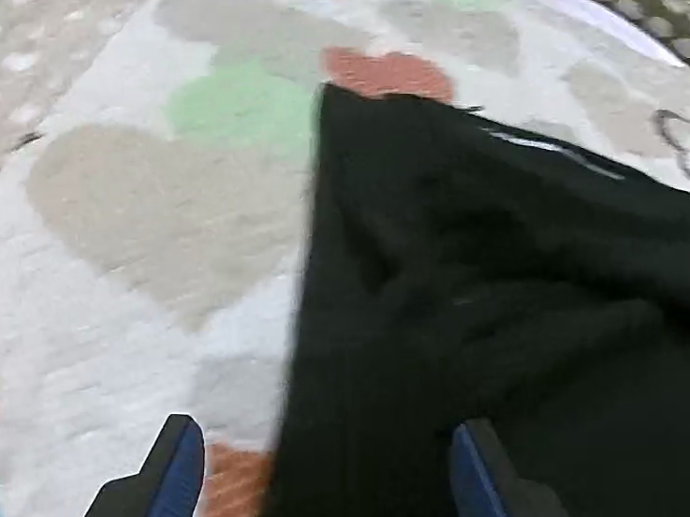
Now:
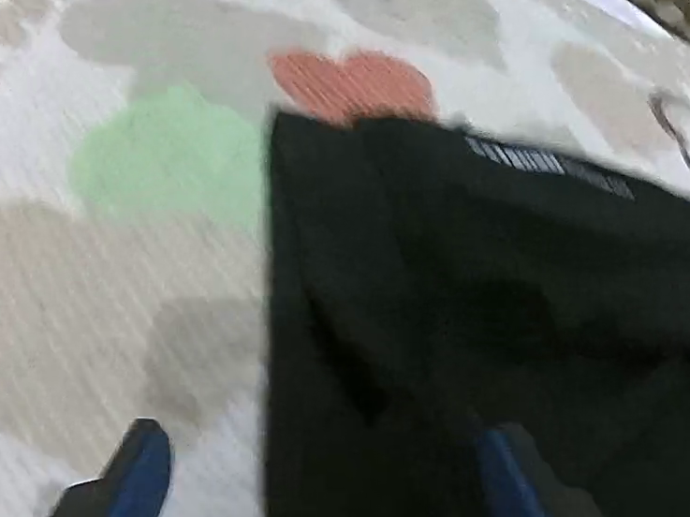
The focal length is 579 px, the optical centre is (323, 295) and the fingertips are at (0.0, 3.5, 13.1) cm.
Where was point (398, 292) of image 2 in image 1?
[413, 211]
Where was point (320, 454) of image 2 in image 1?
[342, 310]
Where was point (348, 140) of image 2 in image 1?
[382, 109]
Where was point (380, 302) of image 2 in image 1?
[399, 215]
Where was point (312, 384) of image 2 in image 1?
[341, 271]
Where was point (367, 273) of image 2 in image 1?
[393, 201]
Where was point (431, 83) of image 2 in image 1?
[455, 83]
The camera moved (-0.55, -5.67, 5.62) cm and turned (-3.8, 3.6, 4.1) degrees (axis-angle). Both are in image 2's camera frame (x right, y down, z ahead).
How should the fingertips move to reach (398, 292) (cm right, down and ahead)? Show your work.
In image 1: (413, 211)
Lens distortion: small
With the camera's turn undone = (413, 211) rotated by (3.8, -3.6, -4.1) degrees = (369, 167)
Parallax in y = 167 - 292 = -125 px
Pixels from centre = 167 - 295 = -128 px
Depth = (focal length * move down - pixels from centre * move ahead) / parallax = (579 * (-5.67) - (-128) * 5.62) / (-125) = (-3282.93 - (-719.36)) / (-125) = -2563.57 / (-125) = 20.5 cm
Right of the camera = (x - centre x) * depth / focal length = (398 - 323) * 20.5 / 579 = 2.7 cm
Down from the camera = (y - centre y) * depth / focal length = (292 - 295) * 20.5 / 579 = -0.1 cm
Offset = (right, down, depth) - fingertips = (2.7, -0.1, 20.5) - (0.0, 3.5, 13.1) = (2.7, -3.6, 7.4) cm
Would closing now pinch that exact spot? no
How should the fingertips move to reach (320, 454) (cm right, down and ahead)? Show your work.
In image 1: (342, 310)
Lens distortion: small
With the camera's turn undone = (342, 310) rotated by (3.8, -3.6, -4.1) degrees = (305, 272)
Parallax in y = 272 - 454 = -182 px
Pixels from centre = 272 - 295 = -23 px
Depth = (focal length * move down - pixels from centre * move ahead) / parallax = (579 * (-5.67) - (-23) * 5.62) / (-182) = (-3282.93 - (-129.26)) / (-182) = -3153.67 / (-182) = 17.3 cm
Right of the camera = (x - centre x) * depth / focal length = (320 - 323) * 17.3 / 579 = -0.1 cm
Down from the camera = (y - centre y) * depth / focal length = (454 - 295) * 17.3 / 579 = 4.8 cm
Offset = (right, down, depth) - fingertips = (-0.1, 4.8, 17.3) - (0.0, 3.5, 13.1) = (-0.1, 1.3, 4.2) cm
Would closing now pinch that exact spot? no
